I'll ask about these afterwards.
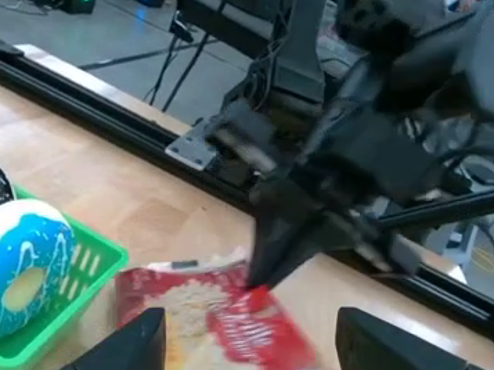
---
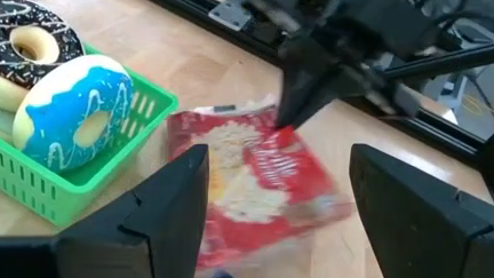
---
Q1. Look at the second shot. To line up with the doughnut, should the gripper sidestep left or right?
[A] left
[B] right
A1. [A]

